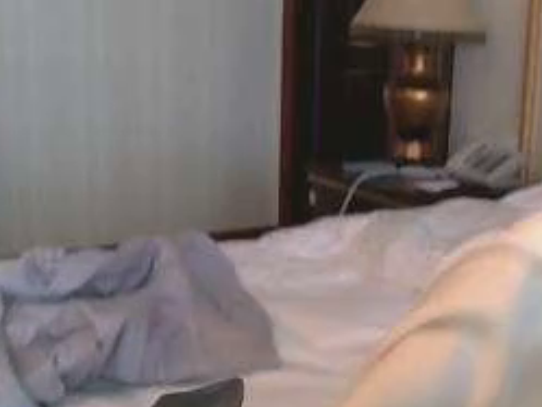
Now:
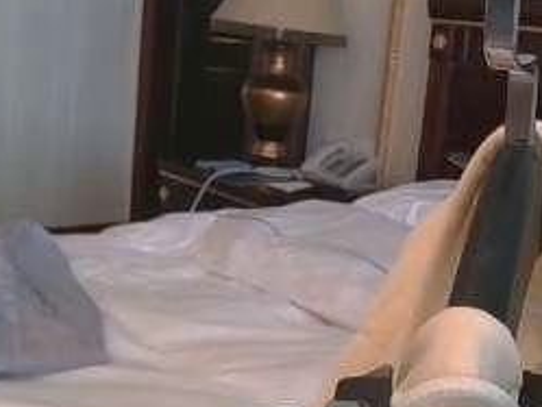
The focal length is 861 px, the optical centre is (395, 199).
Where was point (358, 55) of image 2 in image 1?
[497, 51]
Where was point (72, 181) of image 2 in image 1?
[225, 188]
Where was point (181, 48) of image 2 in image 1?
[321, 54]
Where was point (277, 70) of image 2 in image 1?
[417, 71]
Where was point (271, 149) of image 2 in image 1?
[414, 149]
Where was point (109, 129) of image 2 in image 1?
[257, 136]
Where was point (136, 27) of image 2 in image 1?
[277, 36]
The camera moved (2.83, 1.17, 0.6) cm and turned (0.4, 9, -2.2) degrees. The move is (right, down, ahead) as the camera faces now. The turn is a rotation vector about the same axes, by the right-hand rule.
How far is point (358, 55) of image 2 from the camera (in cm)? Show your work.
In image 1: (497, 51)
Lens distortion: small
With the camera's turn undone = (497, 51) rotated by (-0.4, -9, 2.2) degrees = (367, 60)
Shift in x = 367 - 358 = 9 px, too small to triangulate
Depth by eye ≈ 278.7 cm
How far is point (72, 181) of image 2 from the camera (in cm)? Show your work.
In image 1: (225, 188)
Lens distortion: small
With the camera's turn undone = (225, 188) rotated by (-0.4, -9, 2.2) degrees = (79, 184)
Shift in x = 79 - 72 = 7 px, too small to triangulate
Depth by eye ≈ 366.1 cm
